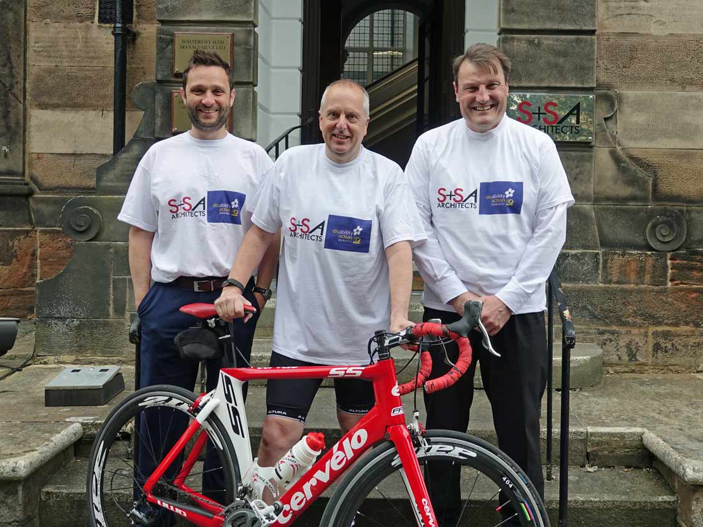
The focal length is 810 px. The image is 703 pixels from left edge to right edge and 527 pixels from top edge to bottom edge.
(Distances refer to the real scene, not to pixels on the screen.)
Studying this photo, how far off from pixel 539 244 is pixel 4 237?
6.18 m

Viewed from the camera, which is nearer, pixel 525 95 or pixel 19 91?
pixel 525 95

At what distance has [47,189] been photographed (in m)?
7.76

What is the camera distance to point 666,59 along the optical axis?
6307 mm

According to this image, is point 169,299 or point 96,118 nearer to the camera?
point 169,299

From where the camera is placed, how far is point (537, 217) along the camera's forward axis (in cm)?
310

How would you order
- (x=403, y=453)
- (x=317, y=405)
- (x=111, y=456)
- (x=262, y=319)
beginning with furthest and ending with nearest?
(x=262, y=319)
(x=317, y=405)
(x=111, y=456)
(x=403, y=453)

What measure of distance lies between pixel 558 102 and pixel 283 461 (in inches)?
161

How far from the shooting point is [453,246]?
309 cm

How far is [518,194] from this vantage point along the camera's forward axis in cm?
304

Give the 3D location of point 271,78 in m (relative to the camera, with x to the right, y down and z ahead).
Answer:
(-0.68, -1.58, 6.97)

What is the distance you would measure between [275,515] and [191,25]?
4.29 meters

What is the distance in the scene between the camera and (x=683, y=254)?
6.00m

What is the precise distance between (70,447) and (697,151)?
503cm

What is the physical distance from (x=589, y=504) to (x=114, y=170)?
13.4 feet

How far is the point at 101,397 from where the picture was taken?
4721 mm

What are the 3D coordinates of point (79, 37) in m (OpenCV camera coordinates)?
(-2.50, -2.08, 7.45)

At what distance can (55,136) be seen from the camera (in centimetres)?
763

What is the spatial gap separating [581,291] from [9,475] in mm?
3957

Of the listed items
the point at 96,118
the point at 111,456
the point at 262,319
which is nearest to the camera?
the point at 111,456

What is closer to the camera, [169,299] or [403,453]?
[403,453]

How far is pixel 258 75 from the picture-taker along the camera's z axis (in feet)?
21.2

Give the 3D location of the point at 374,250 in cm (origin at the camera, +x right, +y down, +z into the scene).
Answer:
(8, -5, 296)
